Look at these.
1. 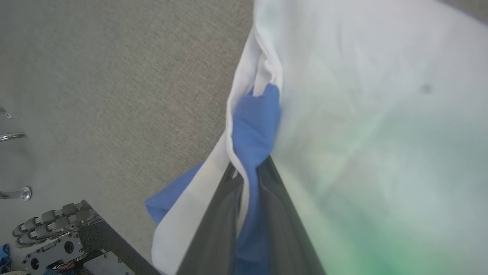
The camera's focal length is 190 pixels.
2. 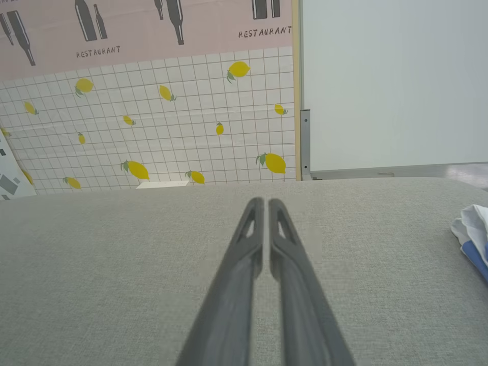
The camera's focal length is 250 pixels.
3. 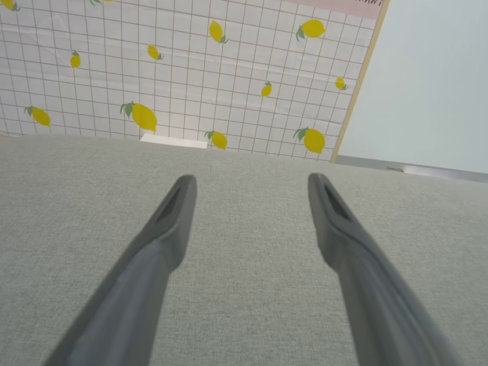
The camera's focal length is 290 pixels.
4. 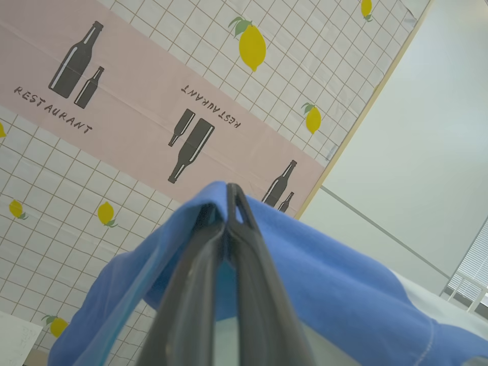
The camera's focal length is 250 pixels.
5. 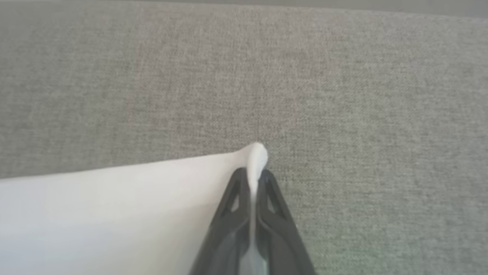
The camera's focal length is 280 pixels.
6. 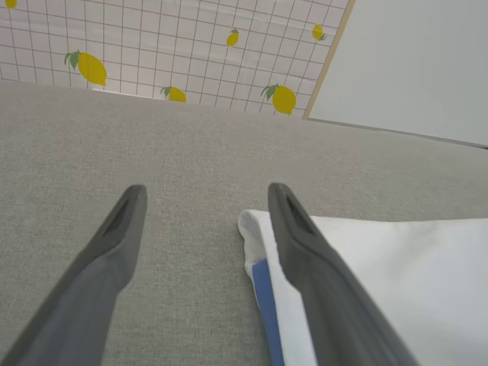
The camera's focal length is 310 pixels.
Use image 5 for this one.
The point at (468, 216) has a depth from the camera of 9 cm.
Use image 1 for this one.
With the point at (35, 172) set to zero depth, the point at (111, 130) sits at -3 cm.
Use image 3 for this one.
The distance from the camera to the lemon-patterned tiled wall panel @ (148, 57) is 81 cm.
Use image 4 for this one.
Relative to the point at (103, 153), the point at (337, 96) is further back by 16 cm.
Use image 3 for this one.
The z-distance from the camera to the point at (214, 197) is 34 cm.
